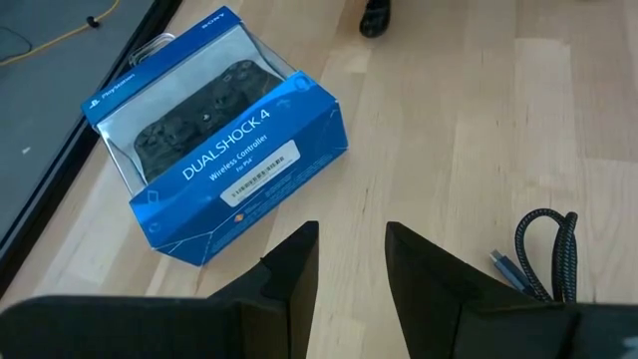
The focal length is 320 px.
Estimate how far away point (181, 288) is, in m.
0.27
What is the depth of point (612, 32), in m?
0.31
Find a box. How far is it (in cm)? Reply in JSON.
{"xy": [223, 140], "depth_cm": 24.7}
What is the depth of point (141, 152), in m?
0.29
